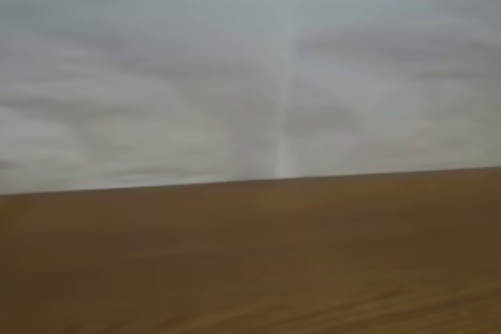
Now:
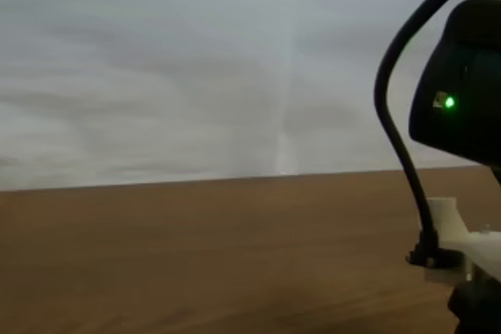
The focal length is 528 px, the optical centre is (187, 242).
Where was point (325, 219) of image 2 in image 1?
[325, 222]
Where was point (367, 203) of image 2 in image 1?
[367, 206]
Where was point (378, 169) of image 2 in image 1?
[378, 172]
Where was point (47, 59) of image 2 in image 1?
[48, 63]
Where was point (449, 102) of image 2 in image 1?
moved
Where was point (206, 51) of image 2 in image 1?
[206, 54]
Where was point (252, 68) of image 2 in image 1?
[252, 72]
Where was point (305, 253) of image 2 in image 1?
[306, 256]
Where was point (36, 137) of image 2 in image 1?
[37, 140]
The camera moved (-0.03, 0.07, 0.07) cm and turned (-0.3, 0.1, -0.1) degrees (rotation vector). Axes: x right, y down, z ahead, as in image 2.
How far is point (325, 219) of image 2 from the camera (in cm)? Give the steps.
In image 1: (325, 222)
Lens distortion: small
With the camera's turn undone = (325, 222) rotated by (0.3, -0.1, 0.1) degrees = (324, 219)
Shift in x = 324 - 325 = -1 px, too small to triangulate
Estimated depth ~ 58.2 cm
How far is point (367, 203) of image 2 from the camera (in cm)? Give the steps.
In image 1: (367, 206)
Lens distortion: small
With the camera's turn undone = (367, 206) rotated by (0.3, -0.1, 0.1) degrees = (366, 204)
Shift in x = 366 - 367 = -1 px, too small to triangulate
Estimated depth ~ 62.1 cm
